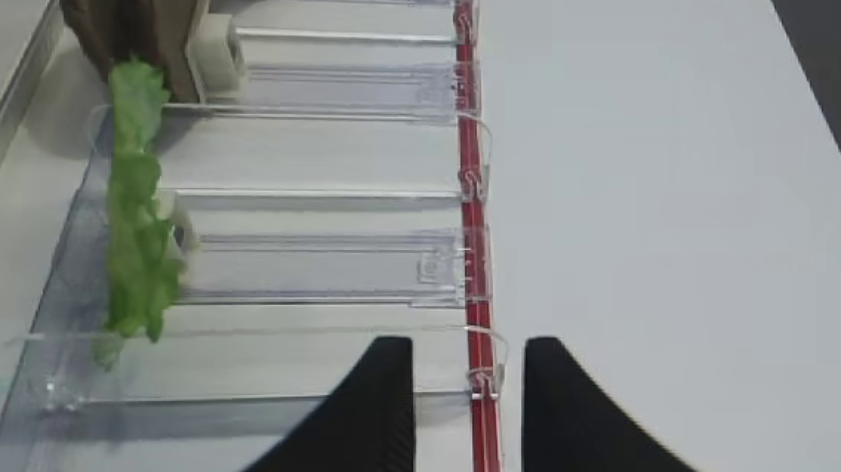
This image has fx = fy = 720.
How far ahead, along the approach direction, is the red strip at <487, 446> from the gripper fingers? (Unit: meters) Roughly 0.133 meters.
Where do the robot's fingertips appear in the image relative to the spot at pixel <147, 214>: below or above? Below.
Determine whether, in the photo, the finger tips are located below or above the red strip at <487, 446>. Above.
